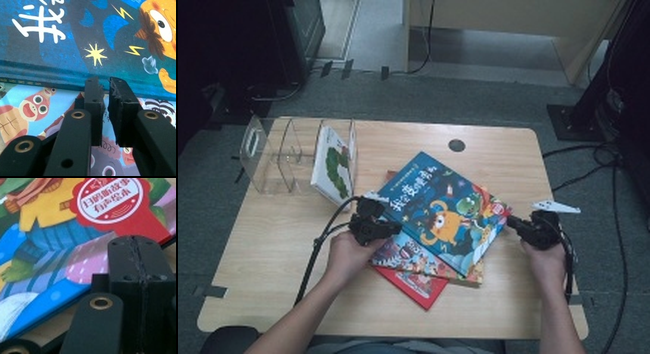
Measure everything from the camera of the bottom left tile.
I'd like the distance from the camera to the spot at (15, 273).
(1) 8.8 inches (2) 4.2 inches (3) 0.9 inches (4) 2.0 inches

(2)

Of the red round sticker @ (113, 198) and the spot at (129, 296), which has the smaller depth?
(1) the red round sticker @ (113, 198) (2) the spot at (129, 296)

(2)

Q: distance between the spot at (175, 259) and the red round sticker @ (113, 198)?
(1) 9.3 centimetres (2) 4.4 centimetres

(2)

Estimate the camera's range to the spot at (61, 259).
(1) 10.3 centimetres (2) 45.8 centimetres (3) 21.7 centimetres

(1)

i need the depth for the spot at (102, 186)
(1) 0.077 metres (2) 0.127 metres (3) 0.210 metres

(2)

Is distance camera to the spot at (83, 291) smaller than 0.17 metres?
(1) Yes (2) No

(1)

